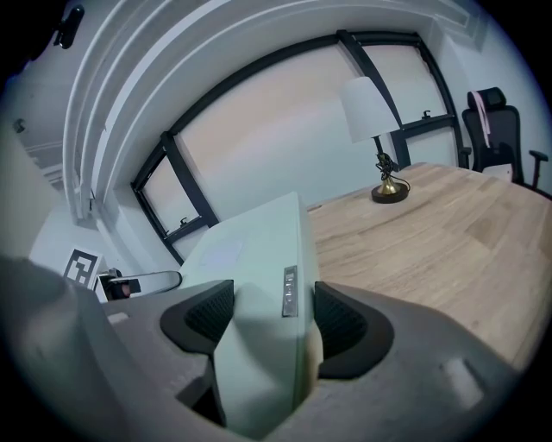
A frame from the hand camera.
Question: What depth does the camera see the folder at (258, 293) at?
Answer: Maybe 9.5 centimetres.

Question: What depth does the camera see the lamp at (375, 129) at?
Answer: Maybe 24.7 centimetres.

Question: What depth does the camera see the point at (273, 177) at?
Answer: Maybe 92.7 centimetres.

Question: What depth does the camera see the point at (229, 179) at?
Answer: Maybe 98.7 centimetres.

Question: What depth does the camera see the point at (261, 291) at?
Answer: Maybe 9.5 centimetres.

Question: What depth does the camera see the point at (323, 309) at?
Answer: Maybe 7.2 centimetres.

